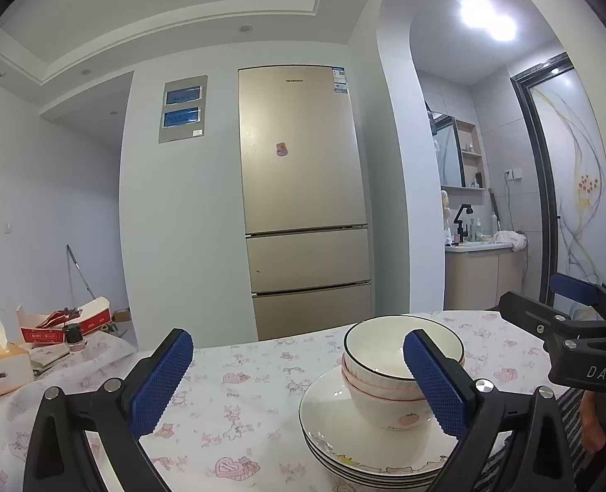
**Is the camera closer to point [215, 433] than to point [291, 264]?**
Yes.

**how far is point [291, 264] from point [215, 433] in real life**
Looks like 826 mm.

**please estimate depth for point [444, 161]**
Estimated at 1658 mm.

